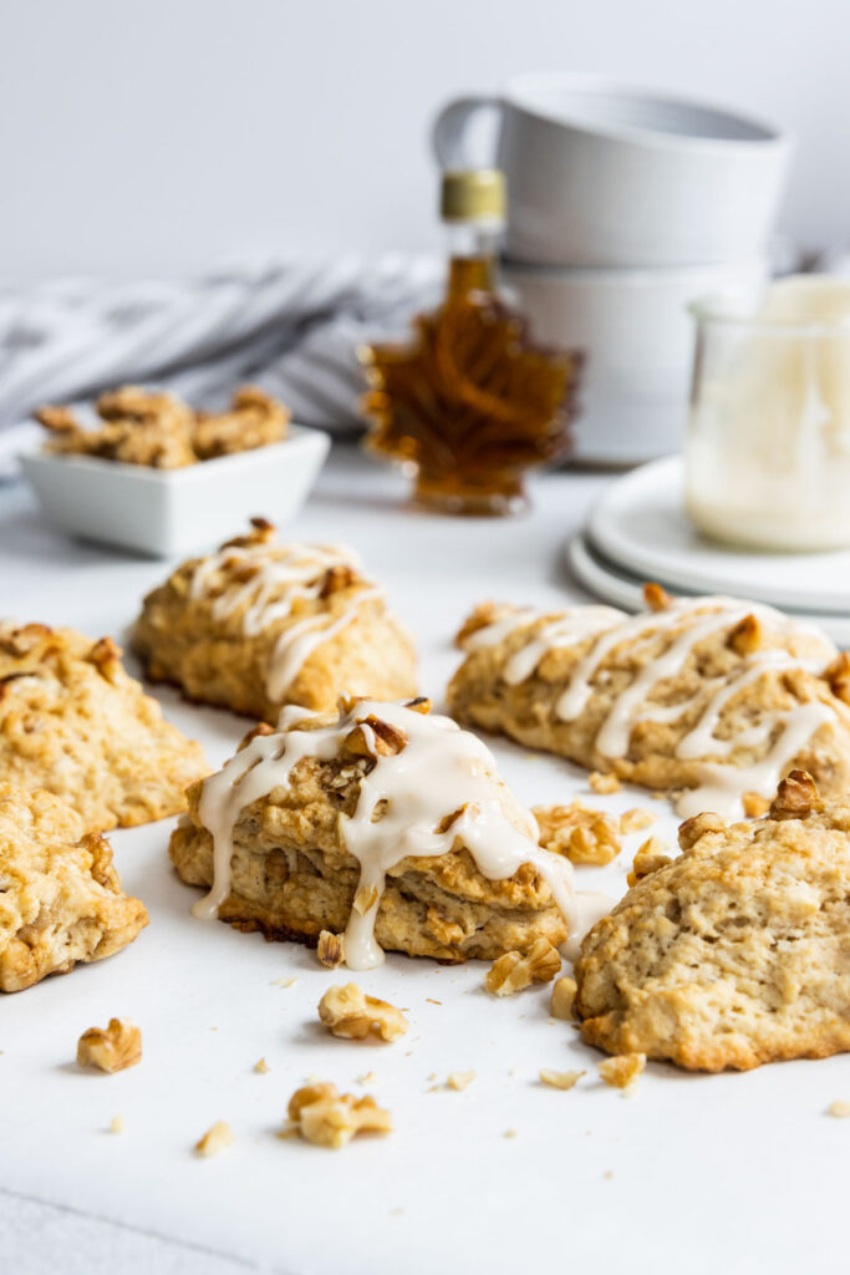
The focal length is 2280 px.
Measured from the camera, the maple leaf shaped glass bottle at column 469, row 376 is 79.0 centimeters away.
The distance of the maple leaf shaped glass bottle at column 469, row 376 from the chopped walnut piece at column 332, row 1116 is about 39.0 centimeters.
Checking the chopped walnut piece at column 332, row 1116 against the white square dish at column 176, row 493, the one with less depth is the chopped walnut piece.
A string stretched from pixel column 804, row 538 to the scone at column 372, row 838 would measure 24.7 centimeters.
By my estimate, the scone at column 372, row 838 is 49.6 centimeters from the camera.
Pixel column 804, row 538 has a depth from the camera of 69.5 centimeters.
